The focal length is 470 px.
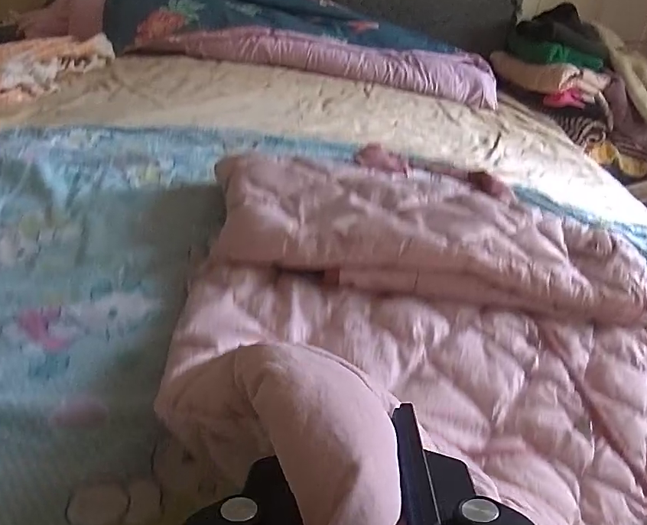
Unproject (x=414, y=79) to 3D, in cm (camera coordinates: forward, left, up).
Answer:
(132.5, -26.2, 55.5)

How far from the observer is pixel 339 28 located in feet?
4.425

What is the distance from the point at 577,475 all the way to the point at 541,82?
1867 millimetres

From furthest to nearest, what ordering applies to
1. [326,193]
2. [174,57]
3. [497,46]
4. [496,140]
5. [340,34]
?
[497,46] → [340,34] → [174,57] → [496,140] → [326,193]

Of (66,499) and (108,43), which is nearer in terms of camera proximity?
(66,499)

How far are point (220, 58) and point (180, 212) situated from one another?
920 mm

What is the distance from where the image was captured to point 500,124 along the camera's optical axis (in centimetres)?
126.7

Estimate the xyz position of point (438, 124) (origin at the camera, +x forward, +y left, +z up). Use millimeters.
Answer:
(1059, -266, 329)

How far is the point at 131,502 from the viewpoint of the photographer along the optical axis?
0.688ft

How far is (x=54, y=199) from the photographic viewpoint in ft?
1.522

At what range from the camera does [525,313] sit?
402mm

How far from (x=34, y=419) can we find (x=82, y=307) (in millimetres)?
113

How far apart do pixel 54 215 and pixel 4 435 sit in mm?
289

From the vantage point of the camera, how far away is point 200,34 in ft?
3.883

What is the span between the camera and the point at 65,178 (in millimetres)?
495

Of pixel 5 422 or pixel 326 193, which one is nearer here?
pixel 5 422

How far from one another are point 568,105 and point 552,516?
1858 millimetres

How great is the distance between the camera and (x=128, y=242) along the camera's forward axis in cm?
41.9

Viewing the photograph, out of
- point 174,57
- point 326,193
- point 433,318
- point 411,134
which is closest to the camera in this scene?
point 433,318

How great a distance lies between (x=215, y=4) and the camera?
4.015ft

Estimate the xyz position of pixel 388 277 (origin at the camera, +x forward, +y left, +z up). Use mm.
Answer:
(376, -52, -12)

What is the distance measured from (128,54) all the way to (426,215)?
1.172 metres

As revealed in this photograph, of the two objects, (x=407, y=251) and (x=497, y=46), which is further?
(x=497, y=46)
